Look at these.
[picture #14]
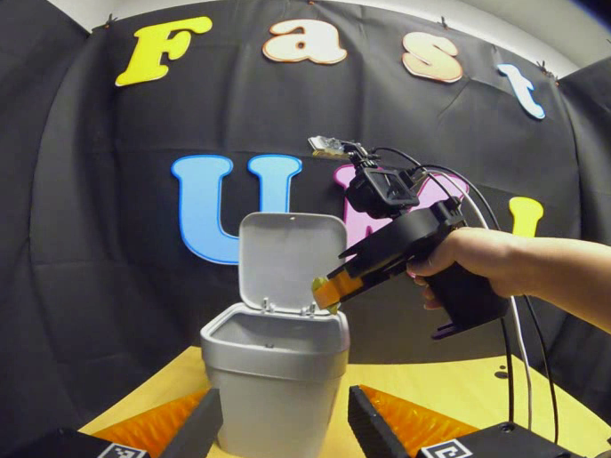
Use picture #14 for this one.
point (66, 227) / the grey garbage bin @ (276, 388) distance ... 73 centimetres.
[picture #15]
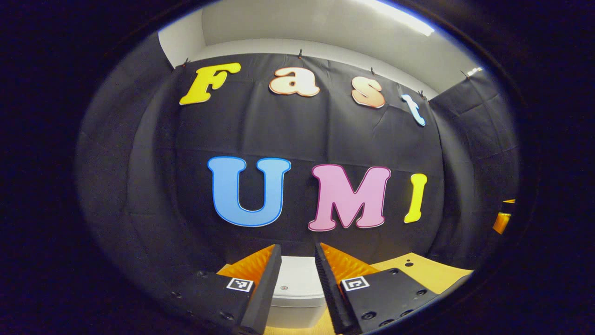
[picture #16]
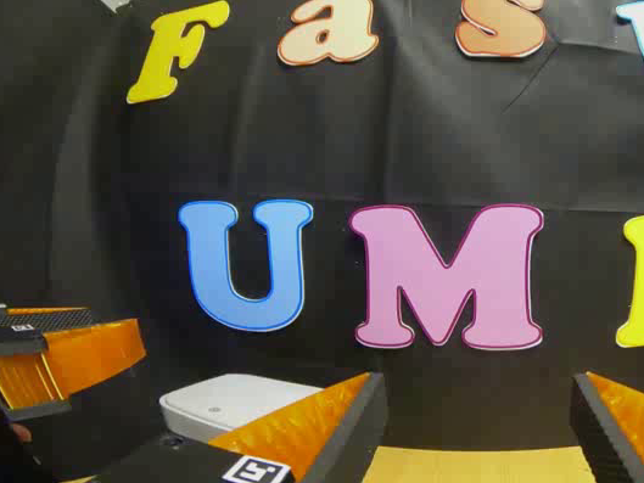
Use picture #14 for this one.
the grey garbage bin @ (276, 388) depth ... 31 centimetres.
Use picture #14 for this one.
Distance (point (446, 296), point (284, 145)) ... 58 centimetres.
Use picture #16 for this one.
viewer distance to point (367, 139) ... 72 centimetres.
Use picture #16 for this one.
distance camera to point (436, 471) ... 63 centimetres.
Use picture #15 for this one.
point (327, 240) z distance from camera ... 58 centimetres.
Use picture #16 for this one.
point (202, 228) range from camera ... 82 centimetres.
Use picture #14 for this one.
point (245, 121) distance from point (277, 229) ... 38 centimetres.
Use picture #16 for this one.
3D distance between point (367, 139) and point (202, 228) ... 40 centimetres.
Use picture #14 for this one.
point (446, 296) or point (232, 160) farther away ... Point (232, 160).
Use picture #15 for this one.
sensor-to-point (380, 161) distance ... 60 centimetres.
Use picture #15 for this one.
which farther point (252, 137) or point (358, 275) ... Point (252, 137).
